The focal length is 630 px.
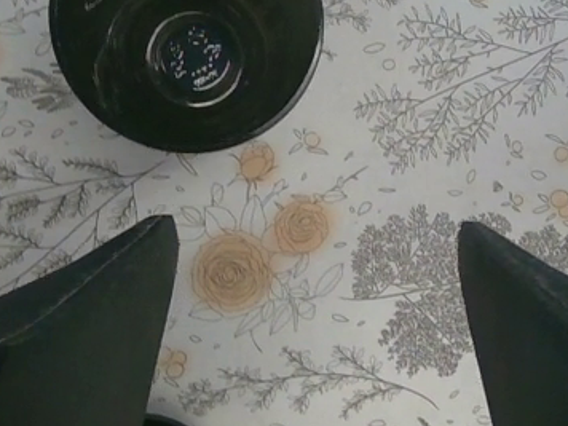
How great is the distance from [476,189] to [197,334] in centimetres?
16.0

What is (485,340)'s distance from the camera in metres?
0.127

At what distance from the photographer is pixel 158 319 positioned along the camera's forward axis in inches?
5.60

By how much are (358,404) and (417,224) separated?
9.7cm

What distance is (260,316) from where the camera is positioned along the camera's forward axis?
31.8cm

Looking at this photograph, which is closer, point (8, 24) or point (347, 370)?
point (8, 24)

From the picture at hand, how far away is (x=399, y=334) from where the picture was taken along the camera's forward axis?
0.327m

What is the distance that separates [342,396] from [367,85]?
0.159 metres

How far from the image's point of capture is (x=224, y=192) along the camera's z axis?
31.0cm

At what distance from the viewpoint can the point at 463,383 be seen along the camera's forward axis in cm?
33.4

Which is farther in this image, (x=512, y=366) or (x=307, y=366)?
(x=307, y=366)

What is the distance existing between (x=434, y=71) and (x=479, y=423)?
18.9 cm

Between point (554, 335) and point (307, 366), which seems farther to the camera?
point (307, 366)

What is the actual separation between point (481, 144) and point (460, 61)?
45 millimetres

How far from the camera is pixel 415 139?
1.044 ft

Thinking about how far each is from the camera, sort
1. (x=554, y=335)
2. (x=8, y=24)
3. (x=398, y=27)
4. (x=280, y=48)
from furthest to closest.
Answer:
(x=398, y=27) → (x=8, y=24) → (x=280, y=48) → (x=554, y=335)

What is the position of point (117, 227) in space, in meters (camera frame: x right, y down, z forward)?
(-0.079, 0.006, 0.306)

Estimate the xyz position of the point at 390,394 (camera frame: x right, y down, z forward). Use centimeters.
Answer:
(5.5, 9.4, 33.0)

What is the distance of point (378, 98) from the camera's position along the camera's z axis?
0.314 meters

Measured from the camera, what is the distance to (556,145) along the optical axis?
0.328m

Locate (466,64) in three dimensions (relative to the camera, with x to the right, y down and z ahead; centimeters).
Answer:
(9.6, -7.8, 31.8)

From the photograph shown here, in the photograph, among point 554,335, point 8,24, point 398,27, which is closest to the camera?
point 554,335

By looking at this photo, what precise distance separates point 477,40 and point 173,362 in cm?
22.5
